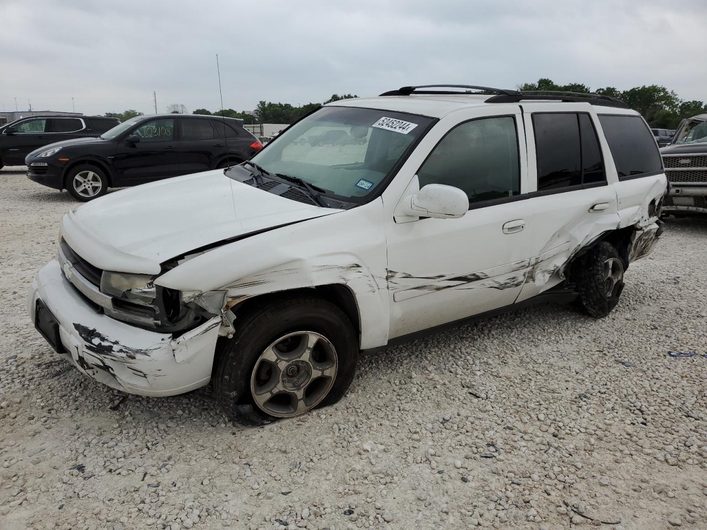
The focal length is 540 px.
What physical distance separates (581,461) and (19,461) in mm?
2815

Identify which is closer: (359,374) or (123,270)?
(123,270)

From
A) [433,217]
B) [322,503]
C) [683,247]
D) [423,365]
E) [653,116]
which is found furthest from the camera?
[653,116]

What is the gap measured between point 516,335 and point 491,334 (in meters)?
0.20

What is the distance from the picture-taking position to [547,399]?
11.1 feet

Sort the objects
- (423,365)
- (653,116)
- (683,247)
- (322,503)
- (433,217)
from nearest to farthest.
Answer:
(322,503), (433,217), (423,365), (683,247), (653,116)

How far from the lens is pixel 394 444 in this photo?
2.90 metres

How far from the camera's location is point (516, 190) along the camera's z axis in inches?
141

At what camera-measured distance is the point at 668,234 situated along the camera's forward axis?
8.40 meters

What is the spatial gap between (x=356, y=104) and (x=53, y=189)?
1027cm

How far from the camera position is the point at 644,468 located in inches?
109

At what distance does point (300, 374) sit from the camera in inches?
116

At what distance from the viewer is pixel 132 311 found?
263cm

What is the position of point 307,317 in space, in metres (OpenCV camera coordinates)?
(-0.24, 0.27, 2.81)

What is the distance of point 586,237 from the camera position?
4.08m

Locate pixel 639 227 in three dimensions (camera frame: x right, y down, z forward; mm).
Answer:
(2385, -315, 4516)

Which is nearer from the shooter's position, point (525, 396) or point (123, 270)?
point (123, 270)

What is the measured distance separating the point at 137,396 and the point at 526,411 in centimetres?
233

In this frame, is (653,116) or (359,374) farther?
(653,116)

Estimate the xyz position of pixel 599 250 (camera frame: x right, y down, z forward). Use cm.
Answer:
(196, -11, 433)

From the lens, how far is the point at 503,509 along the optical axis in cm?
247

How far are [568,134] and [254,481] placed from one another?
317 cm

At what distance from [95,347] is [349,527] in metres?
1.44
